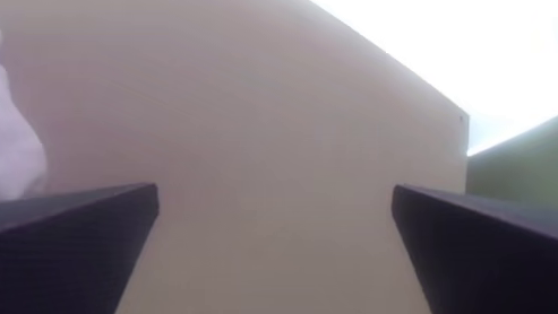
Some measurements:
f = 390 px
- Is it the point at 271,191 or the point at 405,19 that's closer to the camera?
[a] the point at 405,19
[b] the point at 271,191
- [b] the point at 271,191
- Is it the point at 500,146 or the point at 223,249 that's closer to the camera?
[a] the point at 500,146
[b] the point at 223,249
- [b] the point at 223,249
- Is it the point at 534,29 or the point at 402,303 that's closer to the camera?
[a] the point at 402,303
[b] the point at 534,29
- [a] the point at 402,303
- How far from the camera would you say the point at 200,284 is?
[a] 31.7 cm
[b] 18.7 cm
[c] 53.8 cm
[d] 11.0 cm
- [a] 31.7 cm
